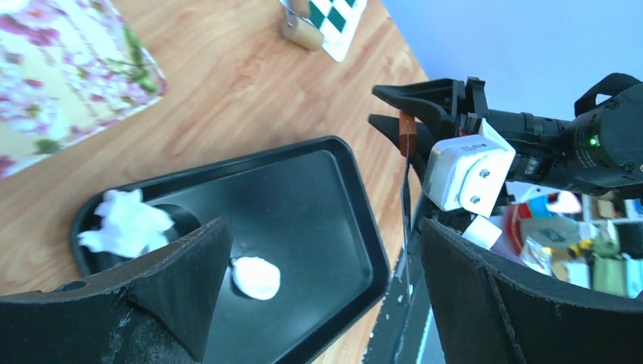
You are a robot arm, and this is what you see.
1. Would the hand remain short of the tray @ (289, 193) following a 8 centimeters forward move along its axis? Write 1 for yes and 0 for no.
1
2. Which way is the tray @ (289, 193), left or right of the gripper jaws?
left
